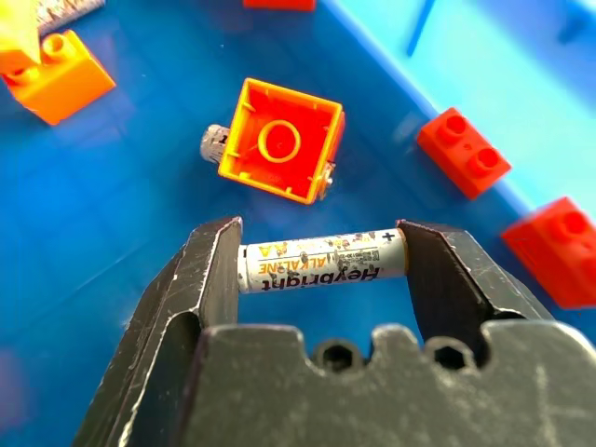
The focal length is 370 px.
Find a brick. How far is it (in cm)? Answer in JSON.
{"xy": [279, 141], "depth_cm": 14.1}
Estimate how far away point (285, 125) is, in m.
0.140
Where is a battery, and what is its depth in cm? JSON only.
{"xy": [321, 261], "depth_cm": 10.2}
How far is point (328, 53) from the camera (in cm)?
17.4
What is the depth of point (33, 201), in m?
0.165
